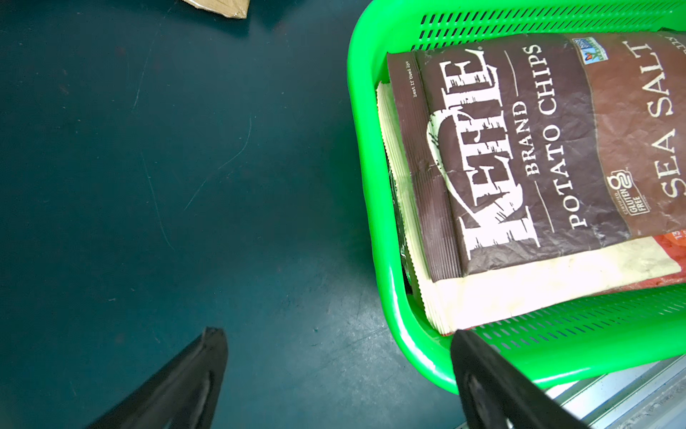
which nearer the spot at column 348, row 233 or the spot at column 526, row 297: The spot at column 526, row 297
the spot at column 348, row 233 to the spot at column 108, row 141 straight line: 244 mm
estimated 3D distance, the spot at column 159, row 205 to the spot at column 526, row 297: 318 mm
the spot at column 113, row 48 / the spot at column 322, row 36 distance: 208 mm
